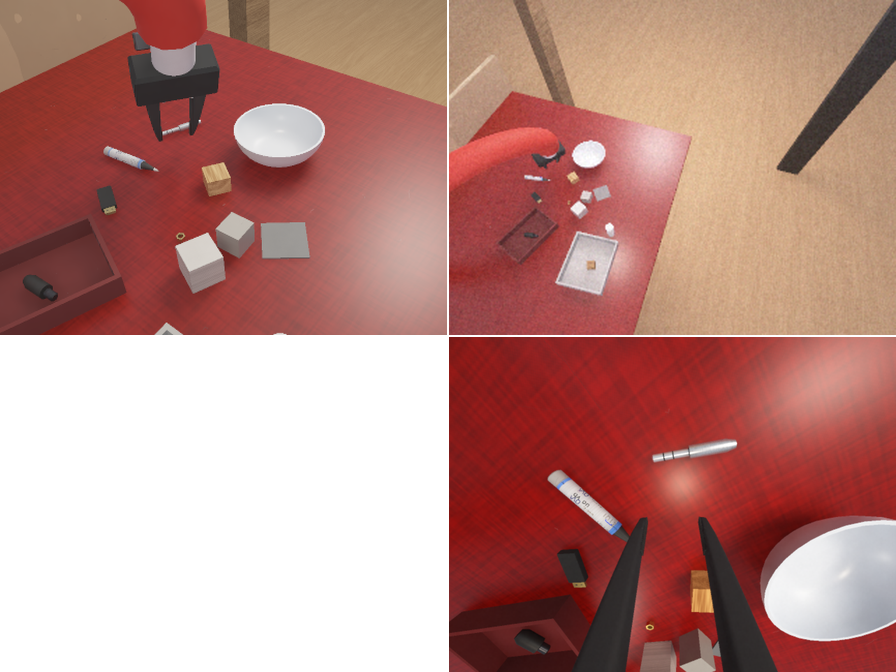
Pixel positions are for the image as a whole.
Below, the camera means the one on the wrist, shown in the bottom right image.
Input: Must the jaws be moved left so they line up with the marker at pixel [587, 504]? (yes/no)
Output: Yes.
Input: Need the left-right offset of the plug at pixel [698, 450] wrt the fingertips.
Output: Right 19 mm.
